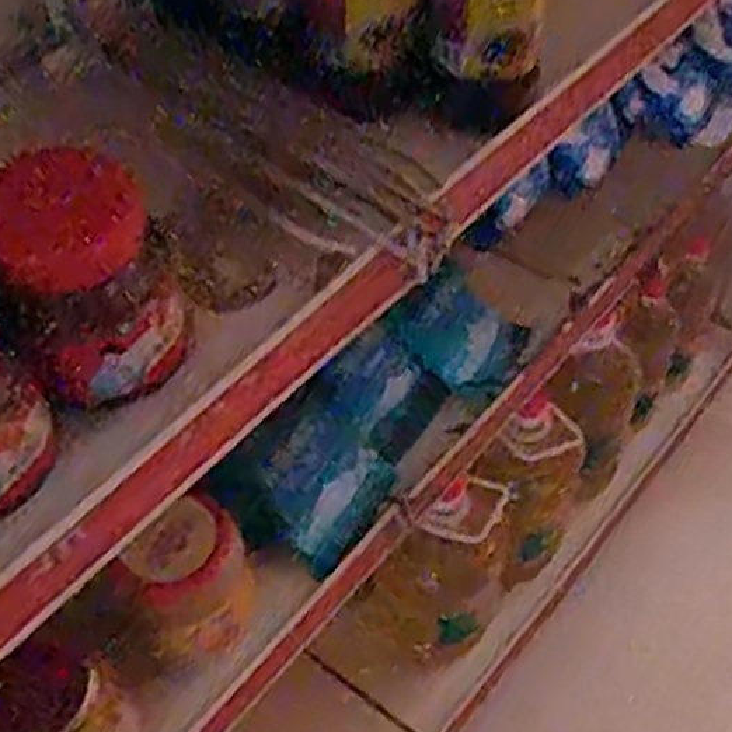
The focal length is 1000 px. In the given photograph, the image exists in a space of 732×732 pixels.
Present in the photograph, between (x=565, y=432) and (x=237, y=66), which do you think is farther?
(x=565, y=432)

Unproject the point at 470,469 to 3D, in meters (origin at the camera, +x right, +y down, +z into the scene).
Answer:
(0.124, 0.122, 1.170)

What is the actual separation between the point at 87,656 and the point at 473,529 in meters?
0.583

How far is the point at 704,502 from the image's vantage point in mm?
1538

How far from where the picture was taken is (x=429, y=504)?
3.744ft

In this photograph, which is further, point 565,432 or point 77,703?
point 565,432

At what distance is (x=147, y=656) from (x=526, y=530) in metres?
0.672

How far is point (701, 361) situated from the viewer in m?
1.519

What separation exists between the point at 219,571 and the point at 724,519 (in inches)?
41.85

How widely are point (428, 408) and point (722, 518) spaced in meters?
0.822

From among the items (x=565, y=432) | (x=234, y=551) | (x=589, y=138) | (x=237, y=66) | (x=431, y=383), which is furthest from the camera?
(x=565, y=432)

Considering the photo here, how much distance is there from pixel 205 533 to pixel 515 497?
1.965 ft

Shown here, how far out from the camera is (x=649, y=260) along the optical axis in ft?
4.681

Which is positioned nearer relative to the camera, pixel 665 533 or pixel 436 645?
pixel 436 645

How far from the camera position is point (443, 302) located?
2.942ft

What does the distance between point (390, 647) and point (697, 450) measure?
60.7cm

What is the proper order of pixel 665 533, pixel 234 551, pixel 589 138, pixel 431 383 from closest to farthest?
1. pixel 234 551
2. pixel 431 383
3. pixel 589 138
4. pixel 665 533

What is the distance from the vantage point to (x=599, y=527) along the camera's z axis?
4.254 feet

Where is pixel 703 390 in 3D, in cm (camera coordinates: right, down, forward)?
(54.0, 3.8, 156.6)

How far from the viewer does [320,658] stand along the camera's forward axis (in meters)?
1.300

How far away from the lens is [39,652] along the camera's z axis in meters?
0.643

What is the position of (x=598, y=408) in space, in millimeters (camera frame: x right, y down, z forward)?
(287, 52, 1214)

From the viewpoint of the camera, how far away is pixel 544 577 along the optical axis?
1291 millimetres
